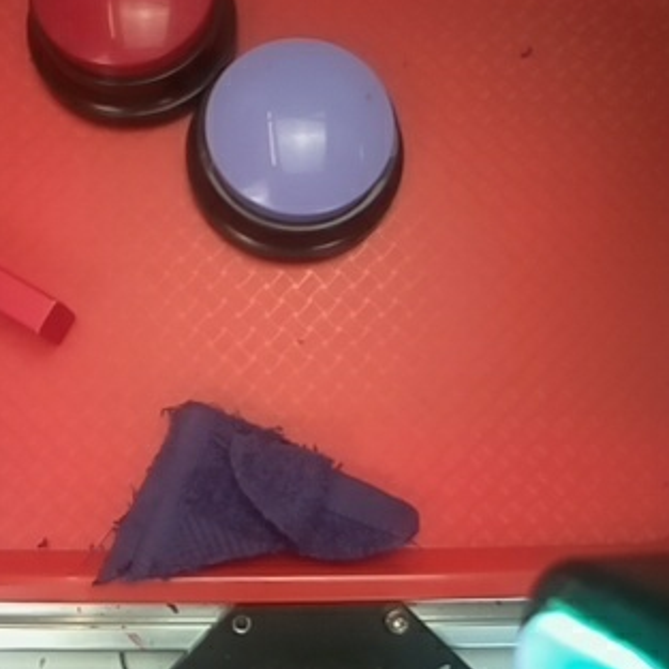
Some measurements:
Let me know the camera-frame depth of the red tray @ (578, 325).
0.291m

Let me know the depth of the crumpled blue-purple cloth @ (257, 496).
0.262m

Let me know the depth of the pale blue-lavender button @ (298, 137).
0.253m

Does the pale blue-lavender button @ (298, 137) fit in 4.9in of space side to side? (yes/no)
Yes

